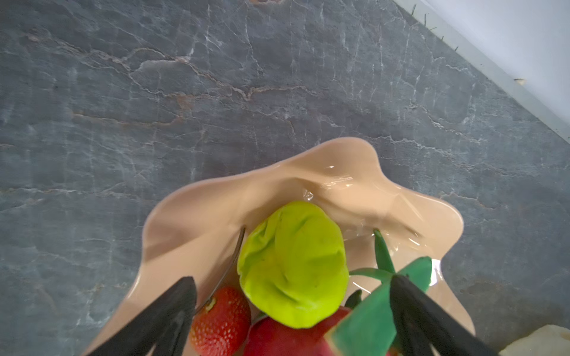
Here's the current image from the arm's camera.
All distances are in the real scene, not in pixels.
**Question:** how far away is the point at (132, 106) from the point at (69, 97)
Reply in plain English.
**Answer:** About 3.5cm.

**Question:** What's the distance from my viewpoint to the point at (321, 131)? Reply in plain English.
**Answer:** About 17.9cm from the camera.

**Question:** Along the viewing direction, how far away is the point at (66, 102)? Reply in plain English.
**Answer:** Looks like 13.0cm.

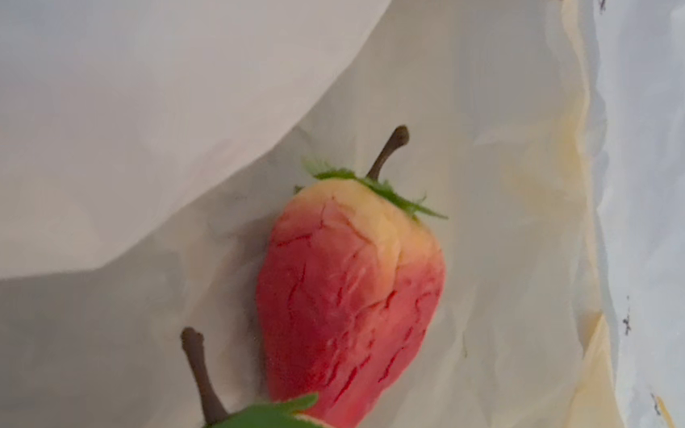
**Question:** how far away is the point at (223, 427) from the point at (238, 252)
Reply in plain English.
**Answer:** About 7.7cm.

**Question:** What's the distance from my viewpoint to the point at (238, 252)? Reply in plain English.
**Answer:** About 16.1cm from the camera.

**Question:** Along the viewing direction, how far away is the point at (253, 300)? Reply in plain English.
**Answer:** Looks like 16.3cm.

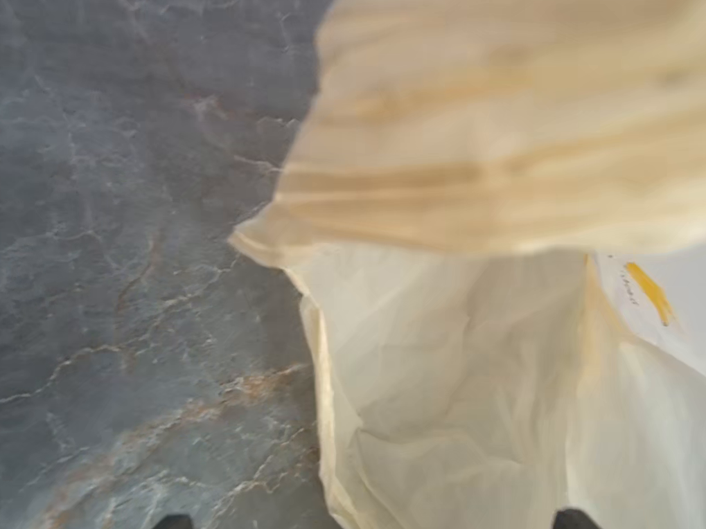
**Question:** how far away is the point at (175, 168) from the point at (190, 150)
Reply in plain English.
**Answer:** About 1.0cm.

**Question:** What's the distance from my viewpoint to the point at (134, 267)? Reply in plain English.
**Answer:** About 15.2cm from the camera.

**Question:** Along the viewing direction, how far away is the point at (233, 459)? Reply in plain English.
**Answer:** Looks like 16.5cm.

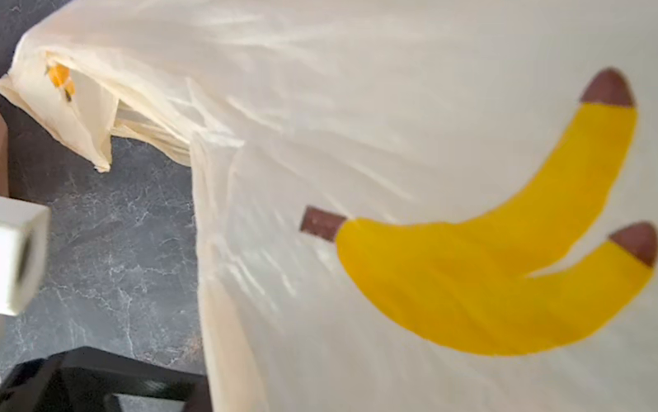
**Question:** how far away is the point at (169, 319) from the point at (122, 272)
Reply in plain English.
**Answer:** About 5.1cm.

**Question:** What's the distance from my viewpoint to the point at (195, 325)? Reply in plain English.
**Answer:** About 33.8cm from the camera.

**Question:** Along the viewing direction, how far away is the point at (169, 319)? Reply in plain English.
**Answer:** Looks like 34.7cm.

